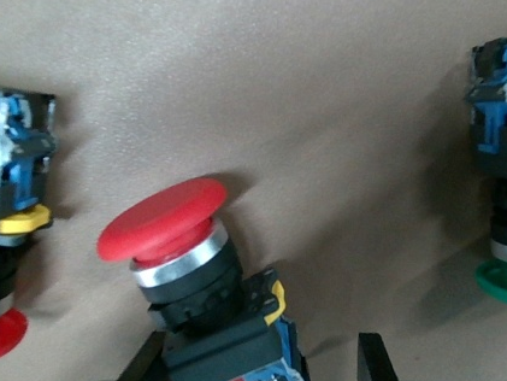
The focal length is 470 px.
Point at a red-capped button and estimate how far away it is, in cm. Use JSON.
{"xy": [161, 227], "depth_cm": 12.1}
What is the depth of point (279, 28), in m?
0.143
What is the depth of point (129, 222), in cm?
12.7
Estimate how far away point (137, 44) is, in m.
0.141
